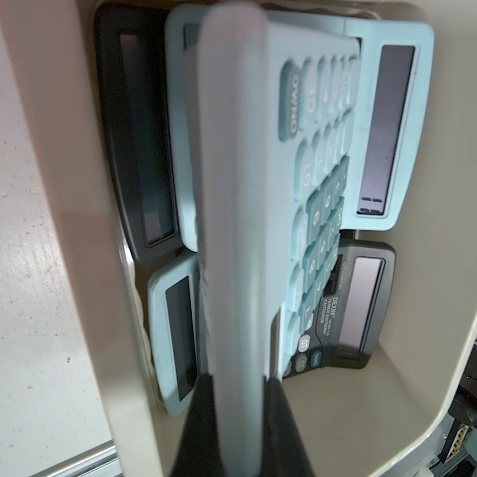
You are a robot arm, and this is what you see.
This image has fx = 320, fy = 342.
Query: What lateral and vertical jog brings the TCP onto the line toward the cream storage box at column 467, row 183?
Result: That's 5.5 inches to the right and 0.4 inches up.
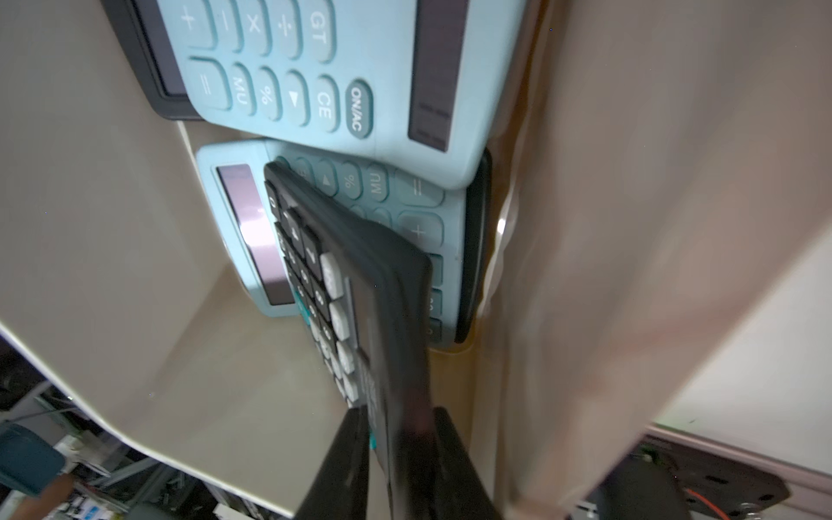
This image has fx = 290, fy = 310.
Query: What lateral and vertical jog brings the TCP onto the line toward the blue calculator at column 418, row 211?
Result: That's 0.3 inches to the right and 1.7 inches up.
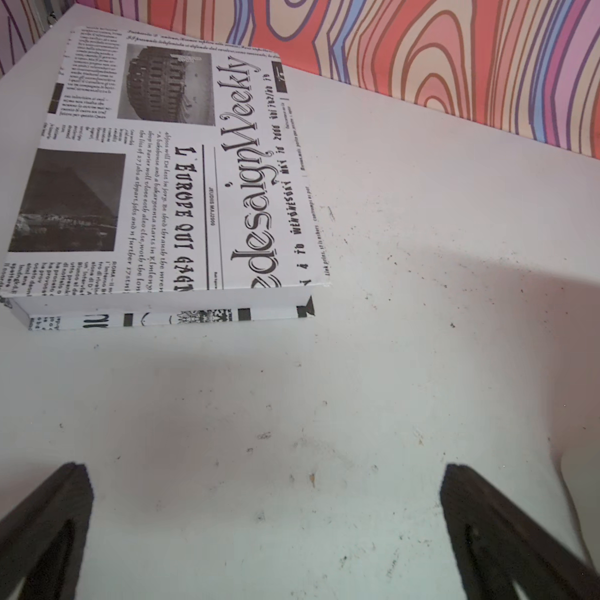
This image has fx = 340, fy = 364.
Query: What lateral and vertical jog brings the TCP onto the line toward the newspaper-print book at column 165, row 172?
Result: That's 3.2 inches to the left and 2.2 inches up.
